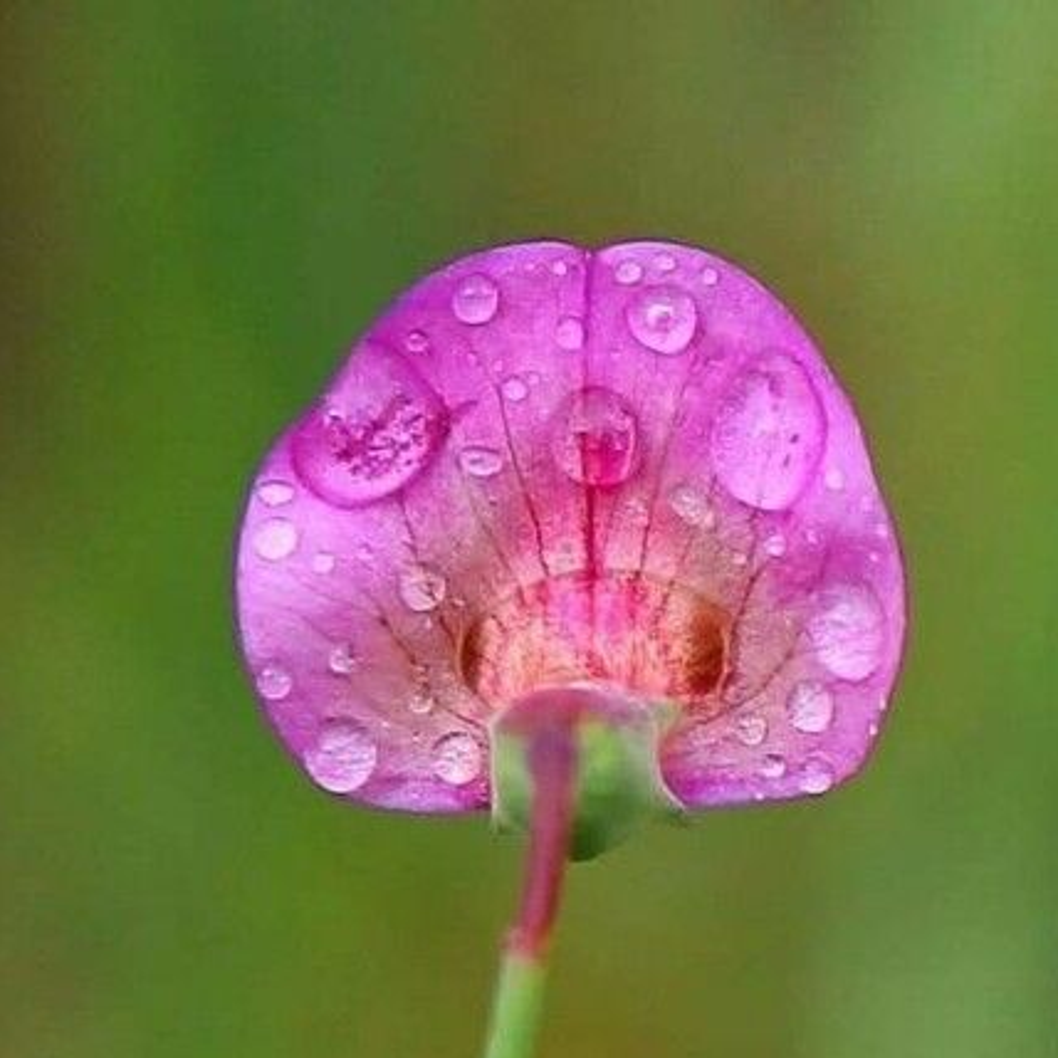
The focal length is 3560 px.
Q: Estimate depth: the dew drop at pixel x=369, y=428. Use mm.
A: About 86 millimeters.
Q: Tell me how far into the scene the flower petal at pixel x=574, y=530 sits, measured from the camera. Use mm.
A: About 86 millimeters.
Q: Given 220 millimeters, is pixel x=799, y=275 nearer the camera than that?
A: Yes.
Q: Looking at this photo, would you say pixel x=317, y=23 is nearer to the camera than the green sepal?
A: No.
